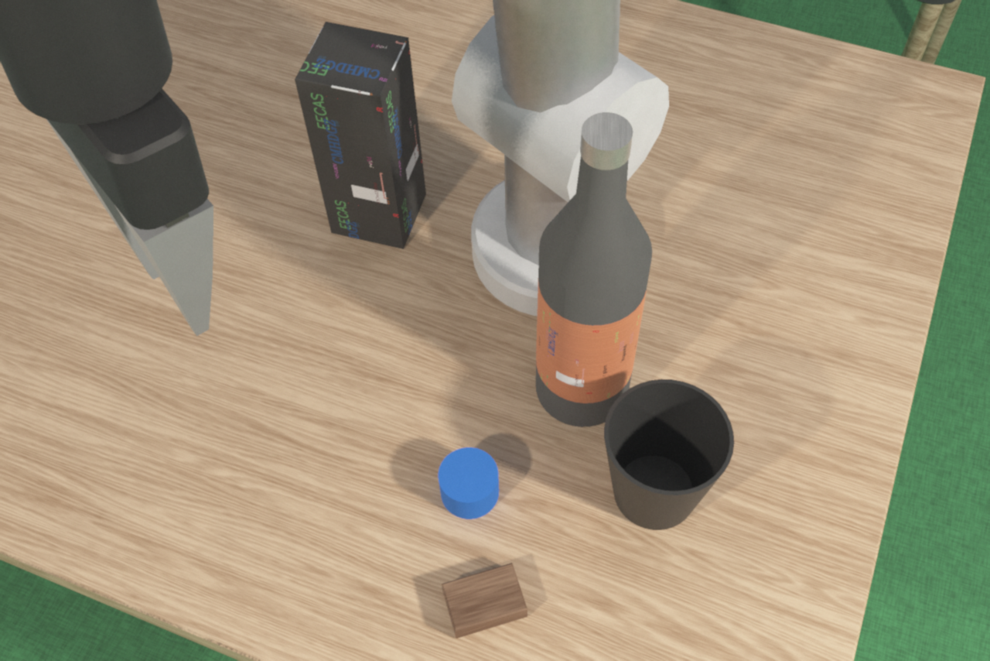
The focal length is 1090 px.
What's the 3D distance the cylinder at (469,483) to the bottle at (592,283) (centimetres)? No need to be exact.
20 cm
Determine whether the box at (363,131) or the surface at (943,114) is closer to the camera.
The box at (363,131)
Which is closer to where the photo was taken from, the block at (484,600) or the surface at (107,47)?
The surface at (107,47)
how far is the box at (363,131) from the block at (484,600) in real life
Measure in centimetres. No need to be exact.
37 cm
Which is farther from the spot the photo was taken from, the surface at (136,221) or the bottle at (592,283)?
The bottle at (592,283)
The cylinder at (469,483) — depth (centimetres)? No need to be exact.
81 cm
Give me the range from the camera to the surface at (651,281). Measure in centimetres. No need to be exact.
94 cm
